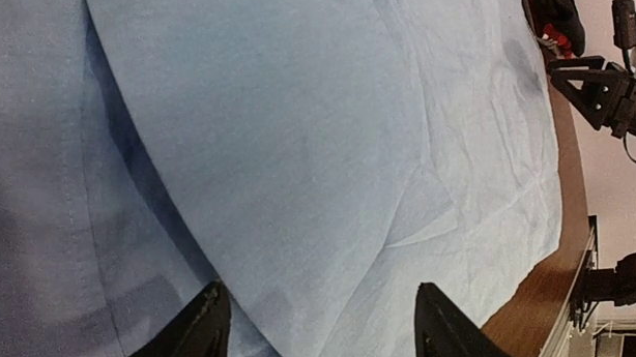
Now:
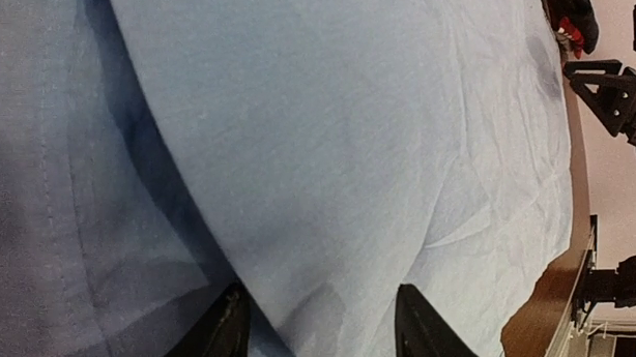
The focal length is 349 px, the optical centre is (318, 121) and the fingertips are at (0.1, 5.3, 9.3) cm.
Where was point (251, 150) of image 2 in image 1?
[219, 166]
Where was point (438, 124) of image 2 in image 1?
[397, 138]
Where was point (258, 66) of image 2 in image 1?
[223, 101]
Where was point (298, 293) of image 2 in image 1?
[262, 280]
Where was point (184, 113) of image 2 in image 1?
[166, 140]
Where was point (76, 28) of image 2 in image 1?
[85, 80]
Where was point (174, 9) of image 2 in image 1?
[154, 65]
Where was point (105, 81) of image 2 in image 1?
[108, 117]
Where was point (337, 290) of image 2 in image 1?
[296, 278]
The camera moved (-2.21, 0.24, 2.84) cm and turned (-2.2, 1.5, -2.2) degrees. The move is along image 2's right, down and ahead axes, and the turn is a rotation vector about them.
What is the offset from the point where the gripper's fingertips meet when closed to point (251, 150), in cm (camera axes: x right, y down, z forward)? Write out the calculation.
In image 1: (219, 166)
Lens distortion: small
With the camera's turn undone = (219, 166) rotated by (2.2, -1.5, 2.2) degrees = (208, 149)
Disparity in x = 208 - 251 = -43 px
Pixels from centre = 208 - 318 = -110 px
Depth = (focal length * move right - pixels from centre * move ahead) / disparity = (349 * (-2.21) - (-110) * 2.84) / (-43) = (-771.29 - (-312.4)) / (-43) = -458.89 / (-43) = 10.7 cm
Right of the camera = (x - centre x) * depth / focal length = (251 - 318) * 10.7 / 349 = -2.1 cm
Down from the camera = (y - centre y) * depth / focal length = (150 - 121) * 10.7 / 349 = 0.9 cm
From the fingertips = (right, down, depth) - fingertips = (-2.1, 0.9, 10.7) - (0.1, 5.3, 9.3) = (-2.2, -4.4, 1.4) cm
Is that point where the fingertips would close? no
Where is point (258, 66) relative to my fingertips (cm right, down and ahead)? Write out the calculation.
In image 1: (223, 101)
Lens distortion: small
With the camera's turn undone = (223, 101) rotated by (2.2, -1.5, 2.2) degrees = (214, 83)
Disparity in x = 214 - 258 = -44 px
Pixels from centre = 214 - 318 = -104 px
Depth = (focal length * move right - pixels from centre * move ahead) / disparity = (349 * (-2.21) - (-104) * 2.84) / (-44) = (-771.29 - (-295.36)) / (-44) = -475.93 / (-44) = 10.8 cm
Right of the camera = (x - centre x) * depth / focal length = (258 - 318) * 10.8 / 349 = -1.9 cm
Down from the camera = (y - centre y) * depth / focal length = (66 - 121) * 10.8 / 349 = -1.7 cm
From the fingertips = (right, down, depth) - fingertips = (-1.9, -1.7, 10.8) - (0.1, 5.3, 9.3) = (-2.0, -7.0, 1.5) cm
Is that point where the fingertips would close? no
